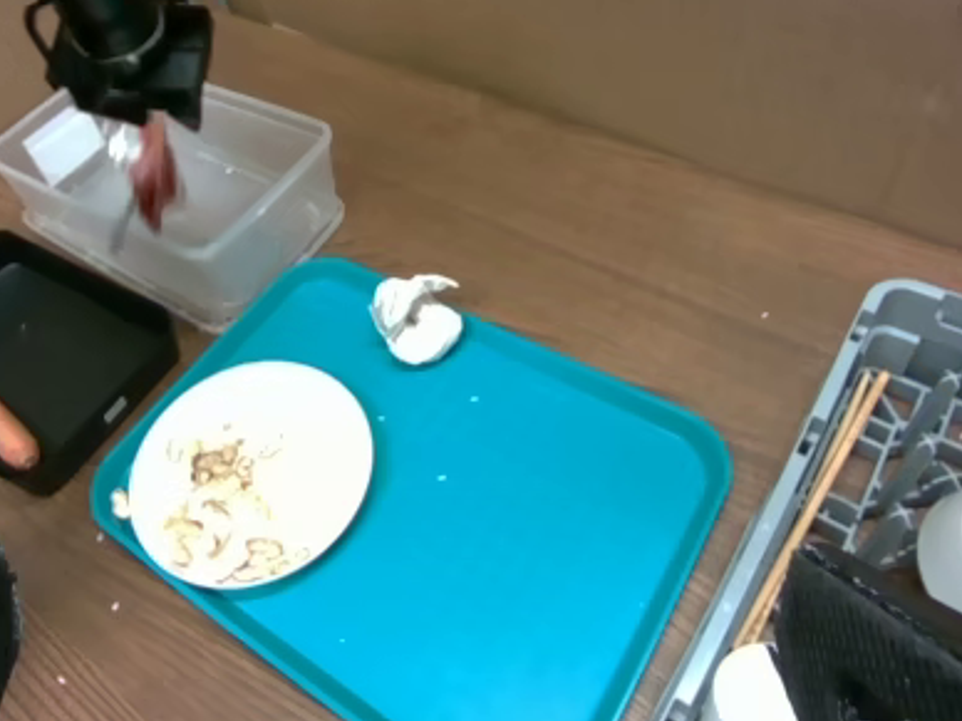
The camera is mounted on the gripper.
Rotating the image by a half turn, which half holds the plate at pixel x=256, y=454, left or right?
Right
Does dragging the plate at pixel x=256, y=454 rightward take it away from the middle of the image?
No
